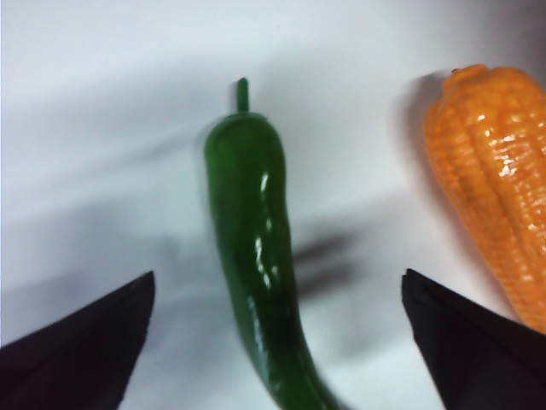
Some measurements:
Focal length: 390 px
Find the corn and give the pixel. x=495, y=179
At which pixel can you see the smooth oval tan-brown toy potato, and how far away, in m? Not in the image
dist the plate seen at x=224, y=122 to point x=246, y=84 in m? Not in view
